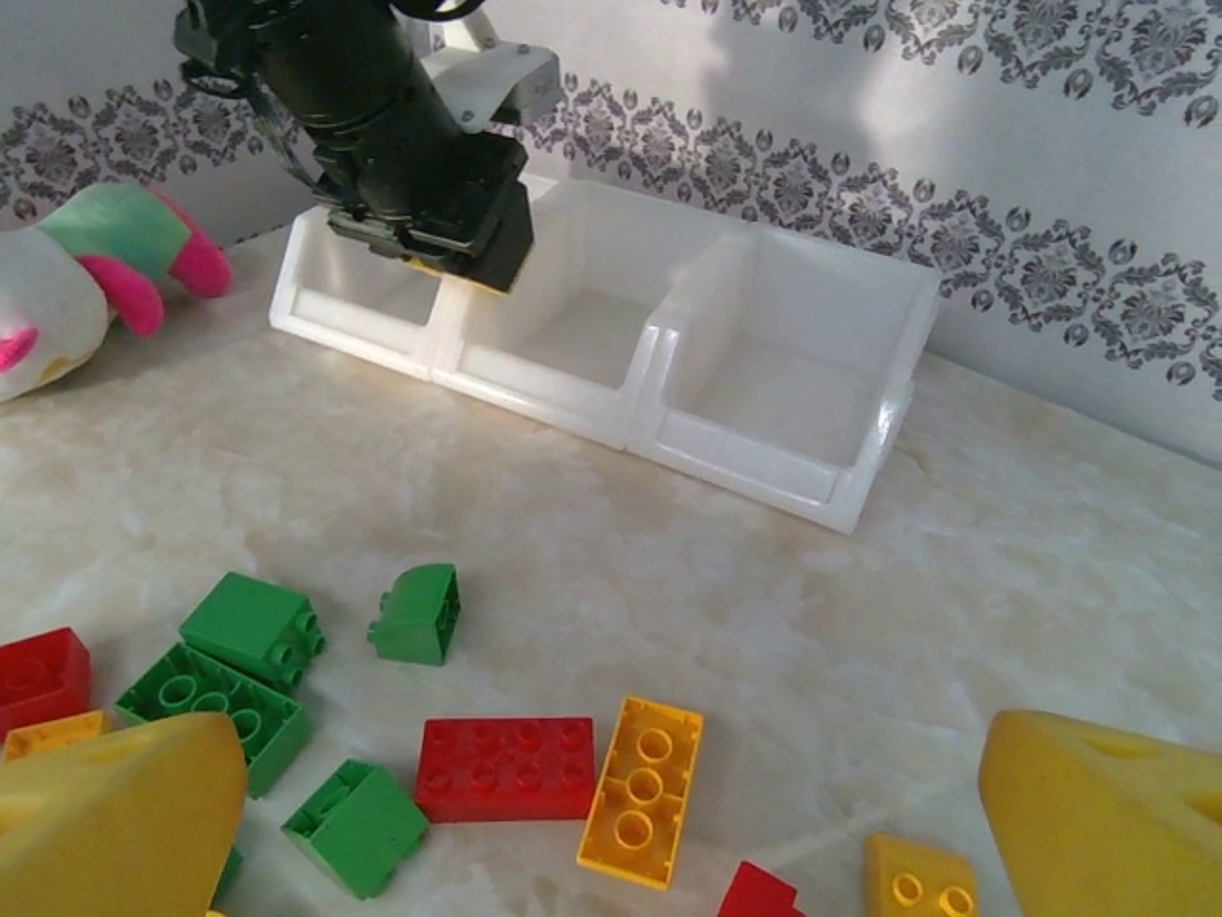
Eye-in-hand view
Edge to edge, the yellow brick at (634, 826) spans 3.2 centimeters.
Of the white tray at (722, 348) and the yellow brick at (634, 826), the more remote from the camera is the white tray.
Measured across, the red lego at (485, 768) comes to 3.5 centimeters.
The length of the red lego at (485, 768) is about 6.2 centimeters.
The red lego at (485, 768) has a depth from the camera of 26.9 centimeters.
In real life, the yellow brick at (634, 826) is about 6.3 centimeters long.
